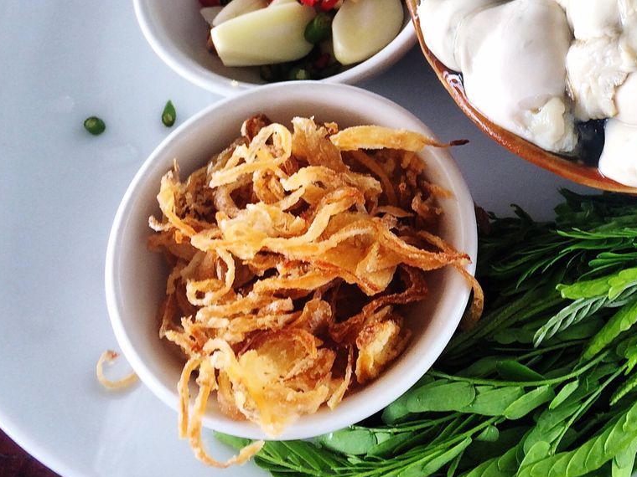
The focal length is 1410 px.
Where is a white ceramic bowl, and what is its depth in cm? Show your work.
Location: (151, 266)
Edges: (109, 259), (475, 240)
Size in the image = √((475 - 109)² + (259 - 240)²) = 366 px
Real size ≈ 8.6 cm
Depth = focal length · real size / size in the image = 1410 · 8.6 / 366 = 33.1 cm
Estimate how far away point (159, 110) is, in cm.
38.4
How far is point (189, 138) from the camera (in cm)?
34.2
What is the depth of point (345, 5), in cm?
36.7
